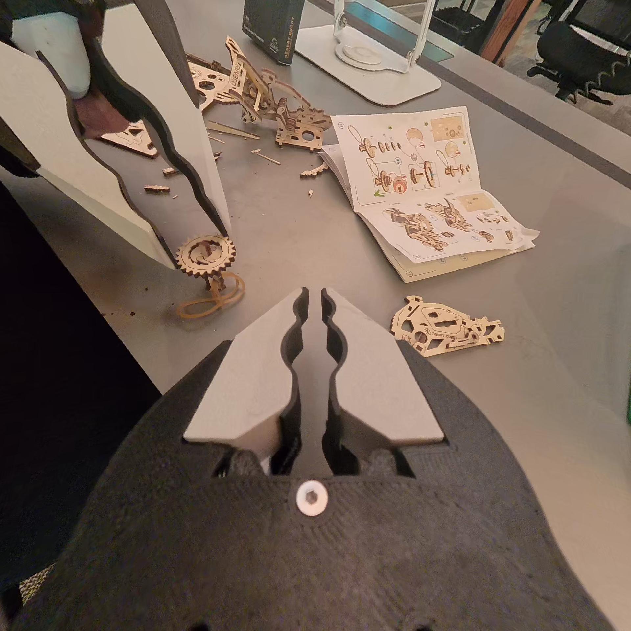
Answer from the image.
**Question:** So how far away from us is the surface at (455,198) in this picture?
**Answer:** ~27.2 cm.

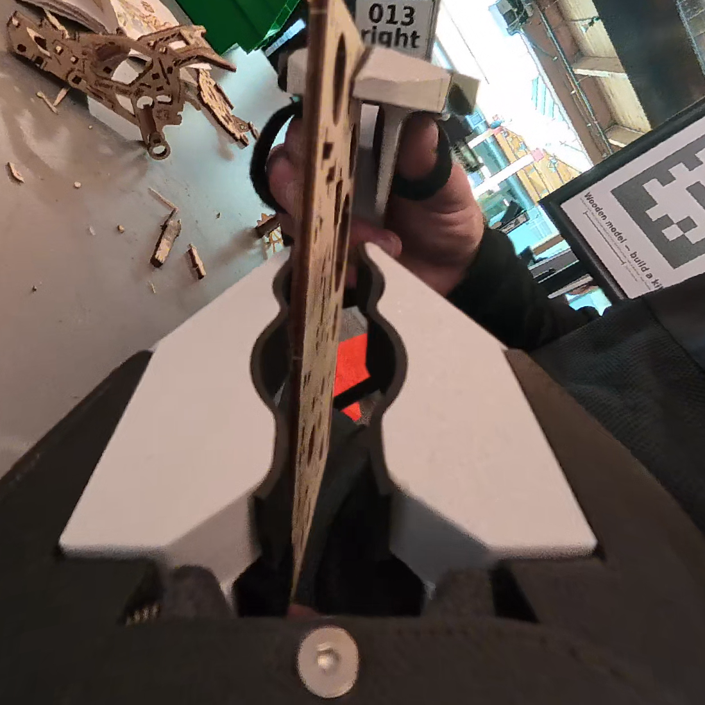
**Question:** So how far away from us is the surface at (387,163) in this picture?
**Answer:** ~18.9 cm.

